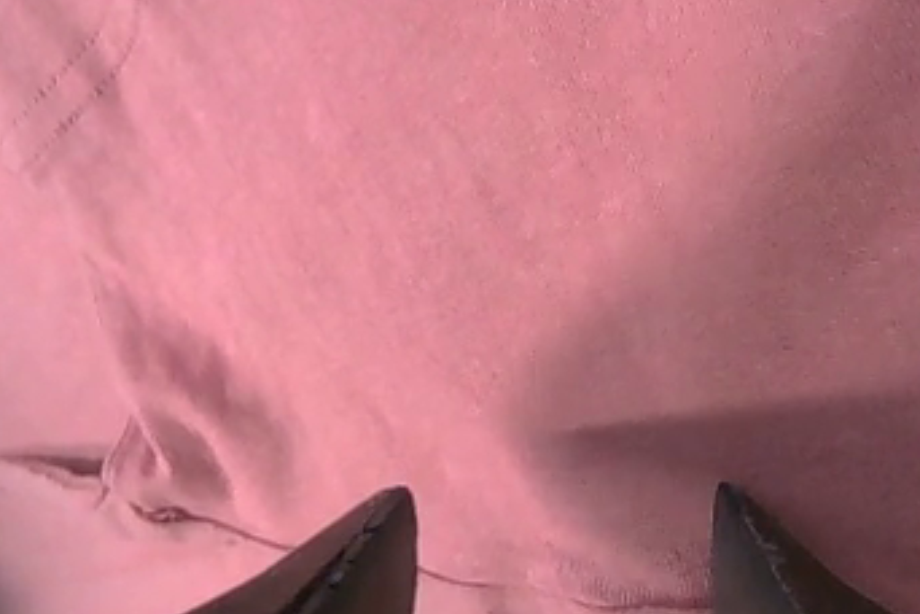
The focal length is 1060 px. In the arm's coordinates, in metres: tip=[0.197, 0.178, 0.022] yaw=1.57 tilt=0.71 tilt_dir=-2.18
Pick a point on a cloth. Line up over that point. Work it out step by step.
Cloth: at (910, 144)
Spot straight below the gripper: (611, 481)
Offset right in the picture ≈ 0.038 m
Offset up in the picture ≈ 0.056 m
Picture right, in the arm's axes = (cos(yaw), sin(yaw)) = (cos(1.57), sin(1.57)) = (0.001, 1.000)
Picture up, in the arm's axes = (-sin(yaw), cos(yaw)) = (-1.000, 0.001)
Move = offset right × picture right + offset up × picture up = 0.038 × (0.001, 1.000) + 0.056 × (-1.000, 0.001) = (-0.056, 0.038) m
Target = tip + move = (0.197, 0.178) + (-0.056, 0.038) = (0.141, 0.216) m
Length of the move = √((-0.056)² + 0.038²) = 0.068 m
Lined up before the move (within 0.02 m)? 0.068 ≥ 0.02, so no
